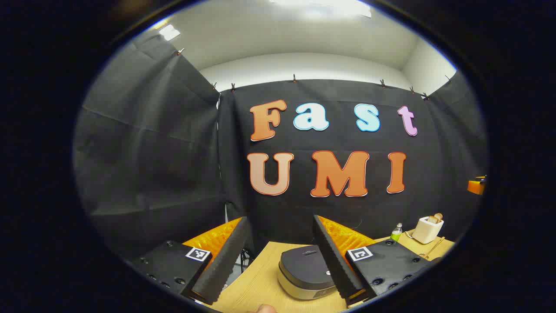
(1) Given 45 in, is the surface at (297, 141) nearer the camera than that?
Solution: yes
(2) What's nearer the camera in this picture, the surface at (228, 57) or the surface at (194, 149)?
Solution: surface at (194, 149)
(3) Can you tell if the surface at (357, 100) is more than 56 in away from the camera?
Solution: no
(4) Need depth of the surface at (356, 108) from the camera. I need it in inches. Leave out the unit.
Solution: 31.6
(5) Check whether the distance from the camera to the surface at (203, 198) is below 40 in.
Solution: yes
